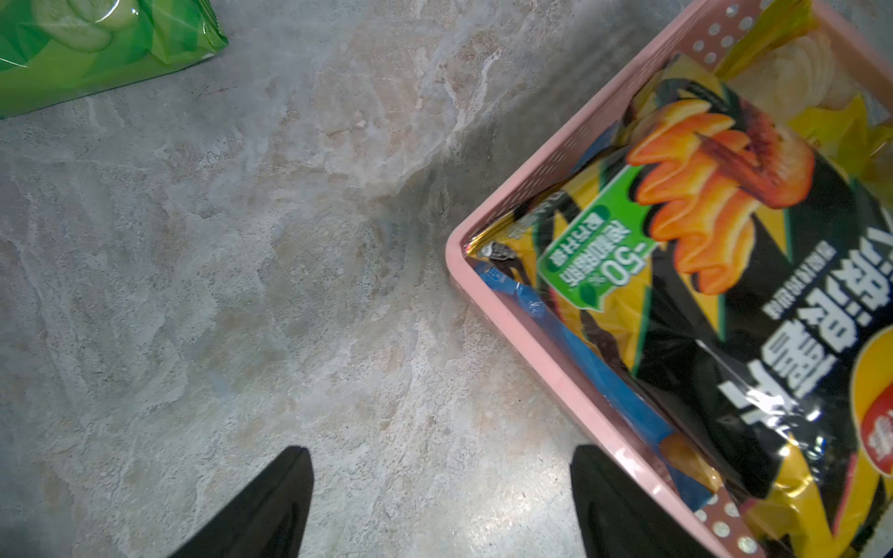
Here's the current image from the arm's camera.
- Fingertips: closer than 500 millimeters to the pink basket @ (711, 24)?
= yes
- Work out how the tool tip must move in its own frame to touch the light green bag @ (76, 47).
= left 239 millimeters, up 125 millimeters, forward 187 millimeters
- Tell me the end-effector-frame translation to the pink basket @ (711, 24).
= right 219 millimeters, up 149 millimeters, forward 252 millimeters
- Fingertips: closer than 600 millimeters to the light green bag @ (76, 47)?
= yes
